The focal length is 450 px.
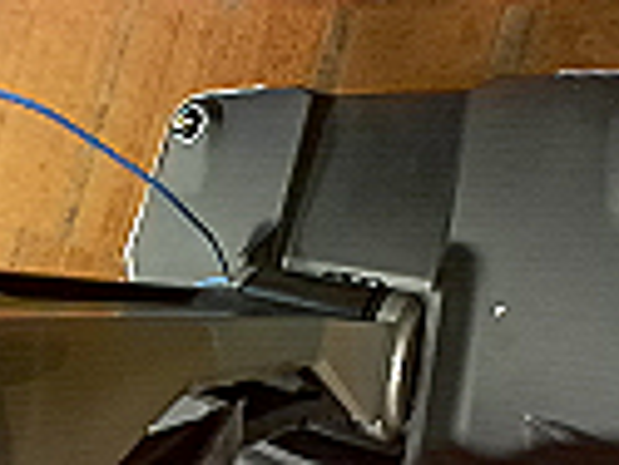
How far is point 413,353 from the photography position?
0.376 m

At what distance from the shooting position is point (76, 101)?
119.3 centimetres

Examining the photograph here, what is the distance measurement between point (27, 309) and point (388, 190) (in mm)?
392

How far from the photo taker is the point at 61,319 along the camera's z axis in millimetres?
142

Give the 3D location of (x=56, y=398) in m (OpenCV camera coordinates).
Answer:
(-0.076, 0.050, 0.137)

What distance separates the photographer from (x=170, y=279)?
1.892 feet

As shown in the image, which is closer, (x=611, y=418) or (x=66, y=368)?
(x=66, y=368)

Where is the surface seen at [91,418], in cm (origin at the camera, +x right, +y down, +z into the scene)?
(-7.1, 6.1, 14.7)

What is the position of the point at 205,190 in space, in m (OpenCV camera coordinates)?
(-0.134, -0.055, 0.582)

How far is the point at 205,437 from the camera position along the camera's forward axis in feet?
0.377

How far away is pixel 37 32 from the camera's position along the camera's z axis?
132.7 cm

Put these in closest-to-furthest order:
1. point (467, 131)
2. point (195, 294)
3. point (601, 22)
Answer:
point (195, 294), point (467, 131), point (601, 22)

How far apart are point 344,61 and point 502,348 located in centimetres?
63.1

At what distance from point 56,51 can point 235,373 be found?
137.6 centimetres

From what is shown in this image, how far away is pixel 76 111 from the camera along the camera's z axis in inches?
46.77

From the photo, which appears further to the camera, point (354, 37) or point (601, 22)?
point (354, 37)

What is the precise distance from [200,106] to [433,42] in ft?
1.413

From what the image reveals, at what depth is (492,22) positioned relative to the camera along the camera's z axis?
28.98 inches

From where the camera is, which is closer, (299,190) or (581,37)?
(299,190)

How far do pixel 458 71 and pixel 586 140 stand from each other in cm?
39.3

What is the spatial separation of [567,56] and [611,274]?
45.3cm

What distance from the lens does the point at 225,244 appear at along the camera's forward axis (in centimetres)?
54.8

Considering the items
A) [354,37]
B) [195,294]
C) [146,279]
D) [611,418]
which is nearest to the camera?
[195,294]
